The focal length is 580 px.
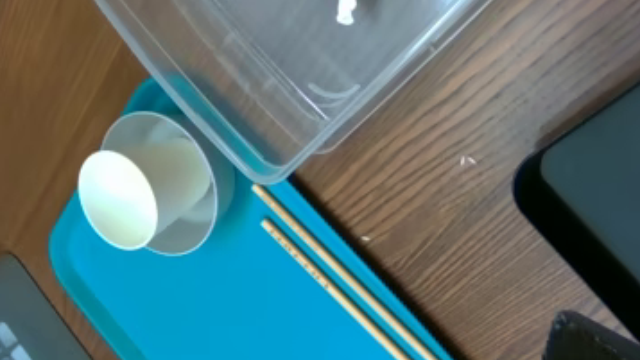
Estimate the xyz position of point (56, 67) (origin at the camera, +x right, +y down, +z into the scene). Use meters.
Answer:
(-0.259, -0.111, 0.541)

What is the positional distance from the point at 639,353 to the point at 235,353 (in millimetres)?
493

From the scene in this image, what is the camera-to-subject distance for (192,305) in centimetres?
54.9

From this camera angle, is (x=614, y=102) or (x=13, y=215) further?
(x=13, y=215)

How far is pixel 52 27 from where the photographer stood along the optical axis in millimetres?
527

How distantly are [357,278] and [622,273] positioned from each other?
0.17 meters

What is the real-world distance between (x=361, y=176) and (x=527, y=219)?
0.11 m

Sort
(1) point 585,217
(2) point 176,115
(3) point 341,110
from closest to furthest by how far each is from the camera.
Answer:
(1) point 585,217, (3) point 341,110, (2) point 176,115

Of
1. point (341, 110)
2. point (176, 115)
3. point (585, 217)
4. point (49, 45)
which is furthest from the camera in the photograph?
point (49, 45)

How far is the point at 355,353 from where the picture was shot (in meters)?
0.48

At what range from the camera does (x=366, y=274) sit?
445mm

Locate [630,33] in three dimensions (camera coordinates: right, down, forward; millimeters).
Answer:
(170, -82, 330)

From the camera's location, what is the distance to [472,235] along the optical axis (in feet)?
1.34

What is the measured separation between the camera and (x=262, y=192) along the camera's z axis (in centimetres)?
46.6

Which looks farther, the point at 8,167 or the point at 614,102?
the point at 8,167

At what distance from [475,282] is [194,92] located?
0.23 m

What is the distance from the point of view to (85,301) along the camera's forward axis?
610mm

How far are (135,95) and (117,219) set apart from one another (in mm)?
120

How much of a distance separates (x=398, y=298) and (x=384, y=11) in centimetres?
20.7

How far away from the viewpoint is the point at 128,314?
1.956 ft

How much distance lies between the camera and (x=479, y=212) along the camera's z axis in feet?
1.32

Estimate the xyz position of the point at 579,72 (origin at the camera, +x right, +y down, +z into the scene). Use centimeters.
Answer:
(14.9, -6.3, 34.8)

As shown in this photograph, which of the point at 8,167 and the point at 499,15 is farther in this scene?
the point at 8,167
